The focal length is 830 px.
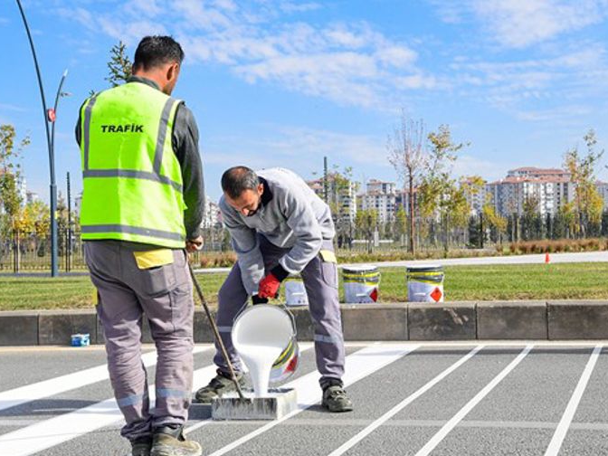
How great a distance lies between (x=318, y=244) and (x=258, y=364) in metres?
0.83

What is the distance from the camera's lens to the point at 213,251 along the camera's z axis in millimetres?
33668

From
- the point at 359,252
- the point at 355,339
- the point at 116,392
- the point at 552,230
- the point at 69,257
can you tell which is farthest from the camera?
the point at 552,230

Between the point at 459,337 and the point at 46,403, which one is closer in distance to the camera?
the point at 46,403

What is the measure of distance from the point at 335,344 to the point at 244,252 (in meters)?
0.84

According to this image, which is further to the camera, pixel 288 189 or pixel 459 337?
pixel 459 337

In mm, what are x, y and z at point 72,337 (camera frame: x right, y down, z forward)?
(-2569, 1222, 9251)

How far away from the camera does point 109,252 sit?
3849 mm

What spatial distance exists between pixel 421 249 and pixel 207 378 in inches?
1158

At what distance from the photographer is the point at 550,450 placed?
13.3ft

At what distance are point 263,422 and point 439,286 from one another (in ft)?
15.6

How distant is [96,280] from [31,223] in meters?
45.4

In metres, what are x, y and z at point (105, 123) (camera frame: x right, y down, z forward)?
(-0.92, -0.48, 3.85)

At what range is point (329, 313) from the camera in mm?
5417

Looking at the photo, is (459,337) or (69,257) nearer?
(459,337)

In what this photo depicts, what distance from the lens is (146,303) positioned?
12.8 feet

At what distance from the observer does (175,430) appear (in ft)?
12.8

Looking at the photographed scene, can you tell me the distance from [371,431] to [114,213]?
1878 millimetres

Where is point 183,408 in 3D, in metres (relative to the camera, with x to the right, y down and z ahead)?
(-0.58, 0.86, 3.97)

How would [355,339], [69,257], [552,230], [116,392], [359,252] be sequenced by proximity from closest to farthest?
[116,392], [355,339], [69,257], [359,252], [552,230]

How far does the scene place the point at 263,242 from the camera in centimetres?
556

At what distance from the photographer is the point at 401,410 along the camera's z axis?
16.9 feet

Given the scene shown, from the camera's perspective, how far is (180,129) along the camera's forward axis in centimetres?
389
